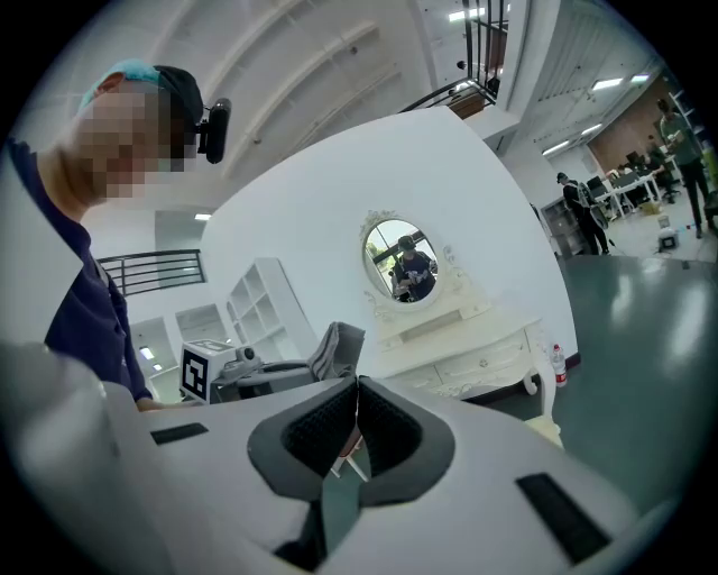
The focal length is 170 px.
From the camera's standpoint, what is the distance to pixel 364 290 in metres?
1.19

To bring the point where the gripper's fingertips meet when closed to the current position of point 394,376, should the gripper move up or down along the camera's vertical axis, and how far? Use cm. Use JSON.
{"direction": "down", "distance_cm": 34.2}

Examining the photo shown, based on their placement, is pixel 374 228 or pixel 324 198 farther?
pixel 324 198

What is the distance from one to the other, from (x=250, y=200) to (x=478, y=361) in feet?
8.26

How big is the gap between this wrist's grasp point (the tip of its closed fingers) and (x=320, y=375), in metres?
0.08

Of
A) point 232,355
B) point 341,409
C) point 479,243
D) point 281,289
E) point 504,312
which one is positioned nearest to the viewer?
point 341,409

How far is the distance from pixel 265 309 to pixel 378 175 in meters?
1.47

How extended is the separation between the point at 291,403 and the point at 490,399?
1476 mm

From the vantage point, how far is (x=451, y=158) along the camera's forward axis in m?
0.83

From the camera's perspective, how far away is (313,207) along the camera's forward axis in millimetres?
1319

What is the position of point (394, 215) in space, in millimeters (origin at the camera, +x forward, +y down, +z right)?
(1024, -506, 234)

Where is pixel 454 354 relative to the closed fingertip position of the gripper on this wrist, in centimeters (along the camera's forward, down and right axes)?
(50.6, 19.3, 40.0)

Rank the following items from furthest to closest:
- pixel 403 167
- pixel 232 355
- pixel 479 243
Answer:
pixel 403 167 → pixel 479 243 → pixel 232 355

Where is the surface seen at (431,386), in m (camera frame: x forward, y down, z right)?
(0.699, 0.435, 0.342)

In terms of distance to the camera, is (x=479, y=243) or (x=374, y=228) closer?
(x=479, y=243)

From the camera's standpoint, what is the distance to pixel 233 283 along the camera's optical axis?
2.04 metres

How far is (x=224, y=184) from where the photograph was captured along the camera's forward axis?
3.65 meters

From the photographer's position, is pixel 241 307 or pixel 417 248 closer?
pixel 417 248

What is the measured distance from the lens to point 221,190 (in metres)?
3.58

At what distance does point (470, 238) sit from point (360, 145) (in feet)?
3.50

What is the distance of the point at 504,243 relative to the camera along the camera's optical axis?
785mm

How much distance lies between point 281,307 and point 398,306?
984mm

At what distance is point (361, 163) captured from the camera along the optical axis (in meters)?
1.08

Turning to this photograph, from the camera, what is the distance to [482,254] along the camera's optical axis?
0.85 m

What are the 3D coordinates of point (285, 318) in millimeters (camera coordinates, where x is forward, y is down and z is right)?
(1382, 212, -621)

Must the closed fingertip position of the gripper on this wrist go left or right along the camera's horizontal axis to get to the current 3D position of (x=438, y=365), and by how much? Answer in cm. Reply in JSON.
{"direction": "right", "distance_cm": 35.9}

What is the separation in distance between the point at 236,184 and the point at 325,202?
4.95 metres
